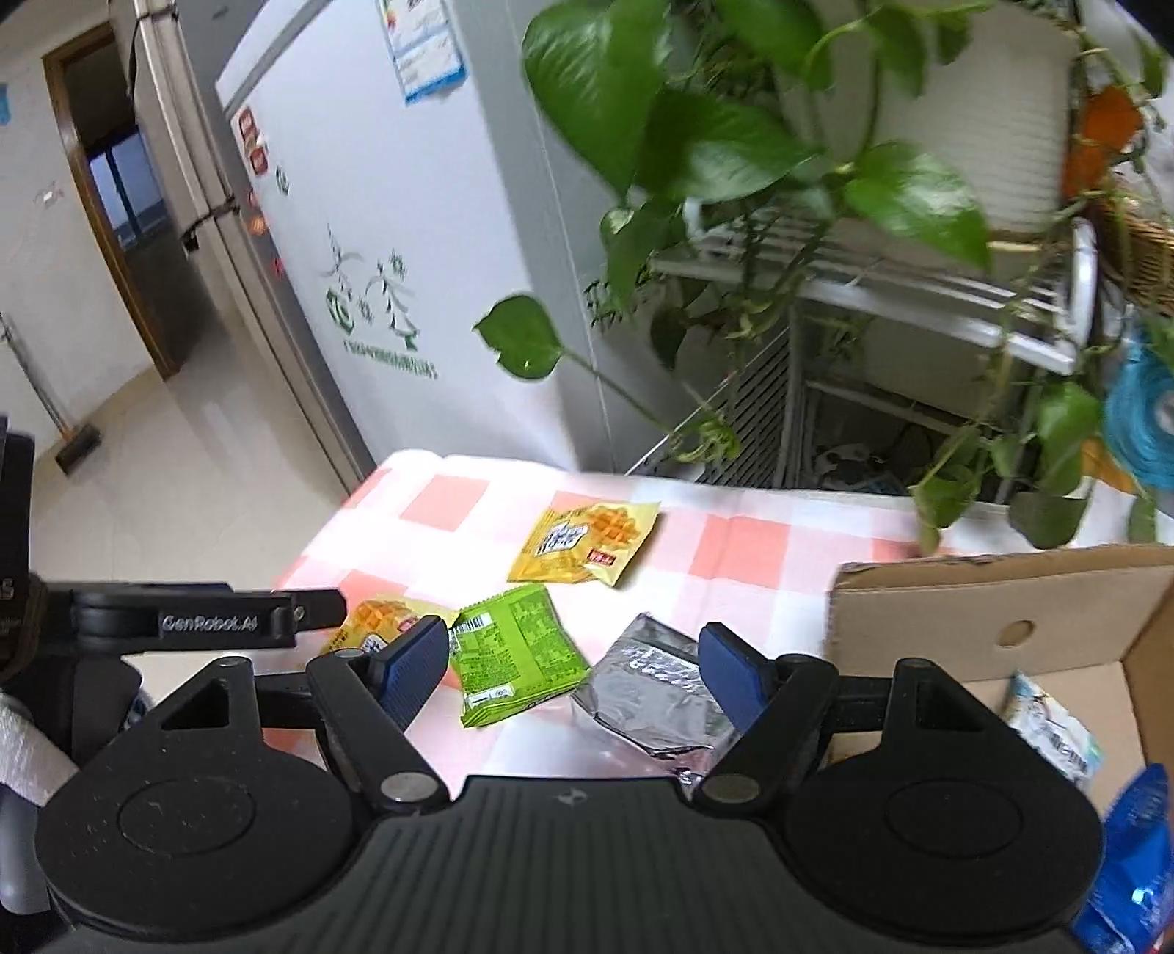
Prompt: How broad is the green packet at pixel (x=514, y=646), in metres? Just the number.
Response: 0.061

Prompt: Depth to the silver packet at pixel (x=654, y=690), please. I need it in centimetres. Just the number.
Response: 22.4

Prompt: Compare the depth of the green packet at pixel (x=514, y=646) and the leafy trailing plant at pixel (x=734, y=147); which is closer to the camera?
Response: leafy trailing plant

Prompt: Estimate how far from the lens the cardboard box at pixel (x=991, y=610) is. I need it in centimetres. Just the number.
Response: 16.8

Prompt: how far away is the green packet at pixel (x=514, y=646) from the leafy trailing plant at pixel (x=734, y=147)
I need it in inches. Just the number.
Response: 10.0

